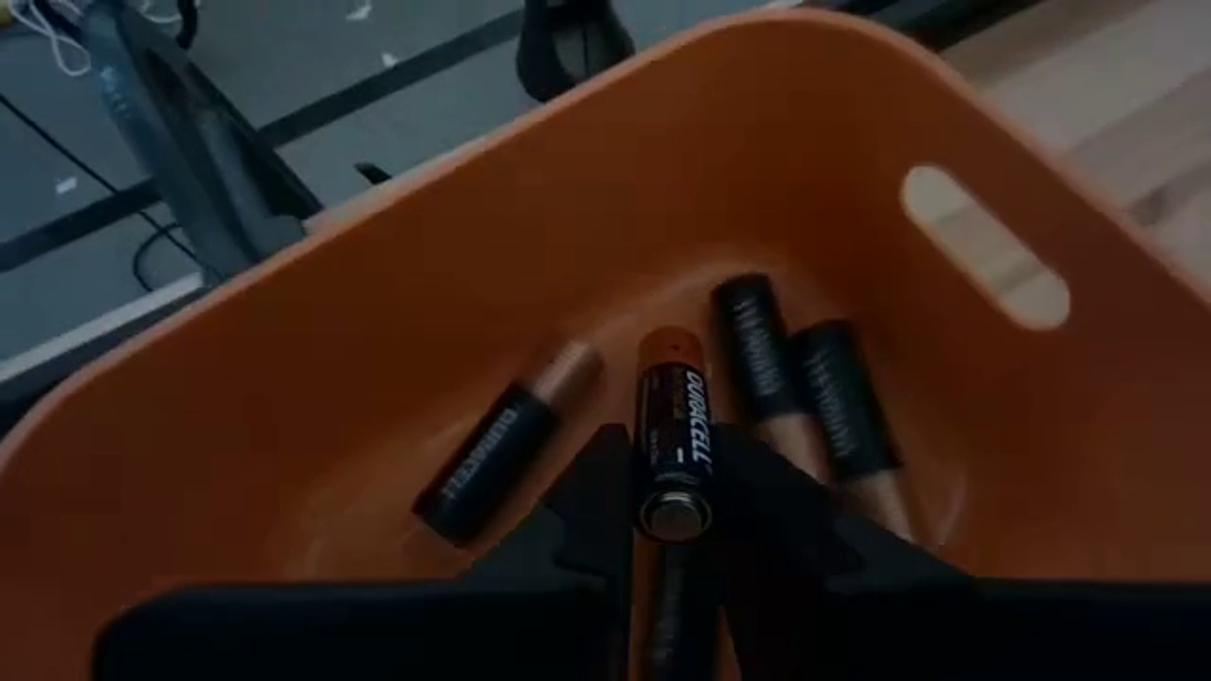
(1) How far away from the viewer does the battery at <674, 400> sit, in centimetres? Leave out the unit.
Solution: 10.6
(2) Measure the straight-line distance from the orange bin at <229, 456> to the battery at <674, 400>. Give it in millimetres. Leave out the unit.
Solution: 79
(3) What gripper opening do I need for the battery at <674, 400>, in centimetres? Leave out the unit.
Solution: 1.2
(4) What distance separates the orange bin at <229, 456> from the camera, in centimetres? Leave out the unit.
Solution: 10.7
